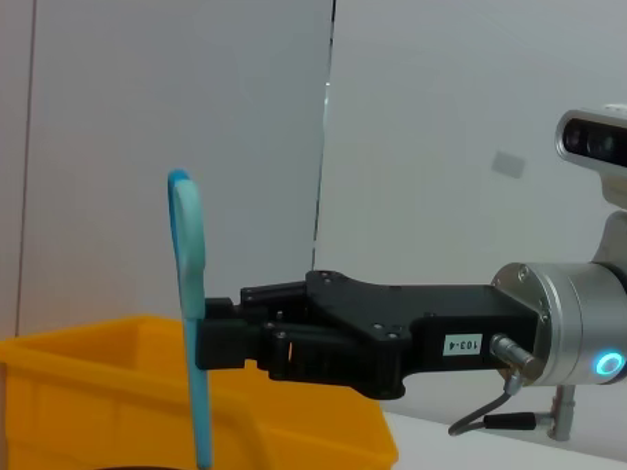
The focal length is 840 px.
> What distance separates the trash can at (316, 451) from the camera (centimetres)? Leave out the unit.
55.1
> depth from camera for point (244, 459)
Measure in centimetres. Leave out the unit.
43.5
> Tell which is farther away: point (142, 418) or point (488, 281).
point (488, 281)
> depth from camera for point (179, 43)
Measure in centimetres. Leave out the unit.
65.3
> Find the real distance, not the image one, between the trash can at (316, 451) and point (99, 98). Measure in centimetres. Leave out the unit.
28.0
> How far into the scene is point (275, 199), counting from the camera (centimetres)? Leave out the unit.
81.6
